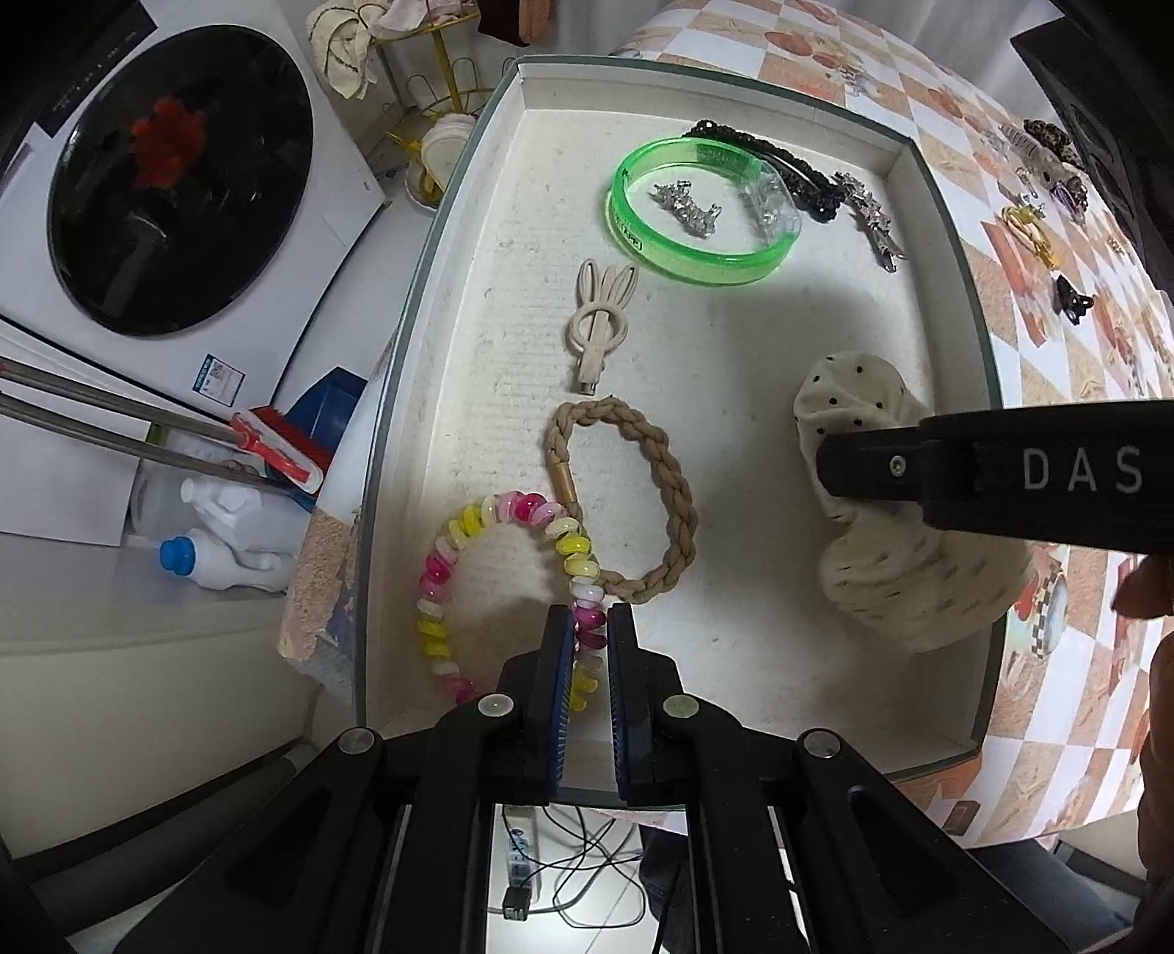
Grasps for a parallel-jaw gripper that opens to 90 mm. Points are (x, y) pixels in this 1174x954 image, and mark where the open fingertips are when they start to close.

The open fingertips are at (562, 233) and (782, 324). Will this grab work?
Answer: No

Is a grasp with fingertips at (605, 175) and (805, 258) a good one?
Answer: Yes

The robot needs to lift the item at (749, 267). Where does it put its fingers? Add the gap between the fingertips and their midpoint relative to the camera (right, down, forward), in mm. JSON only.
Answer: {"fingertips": [[597, 185], [807, 251]], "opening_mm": 90, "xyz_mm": [45, -116, 151]}

